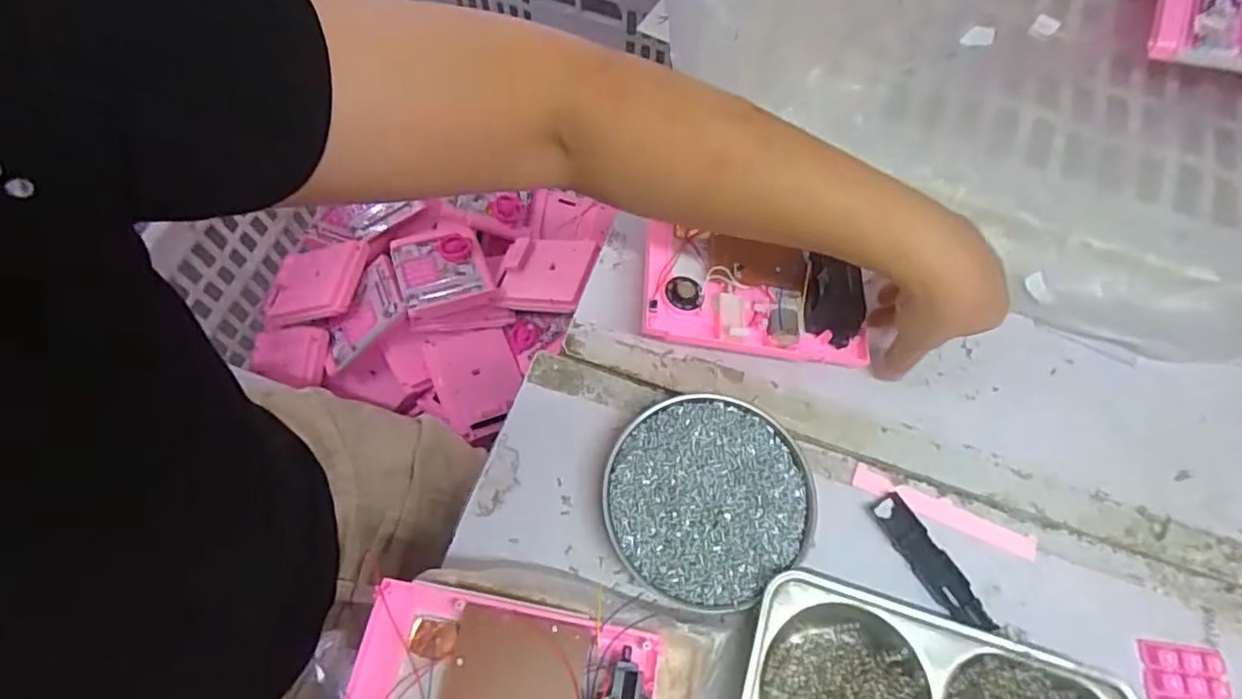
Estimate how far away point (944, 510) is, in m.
0.420
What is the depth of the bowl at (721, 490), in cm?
41.1
